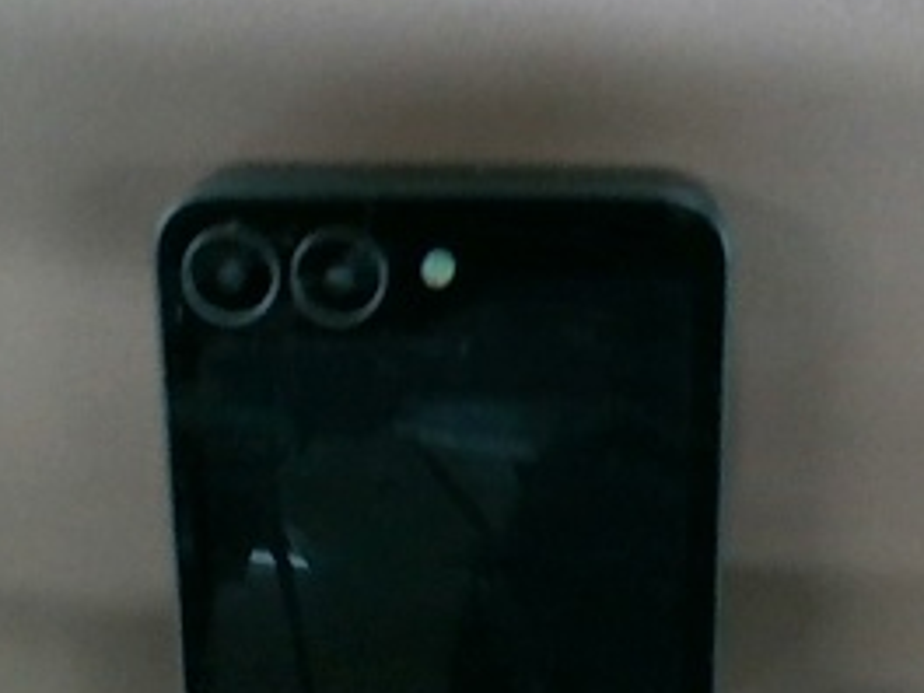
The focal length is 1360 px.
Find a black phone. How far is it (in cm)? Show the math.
Position in the image: (446, 372)
Endpoints: (173, 469), (719, 469)
Apparent size = 719 - 173 = 546 px
Real size ~ 6.7 cm
Distance from the camera = focal length * real size / apparent size = 1360 * 6.7 / 546 = 16.7 cm
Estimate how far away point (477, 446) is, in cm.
16.5
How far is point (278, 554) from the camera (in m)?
0.168
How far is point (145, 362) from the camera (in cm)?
18.0
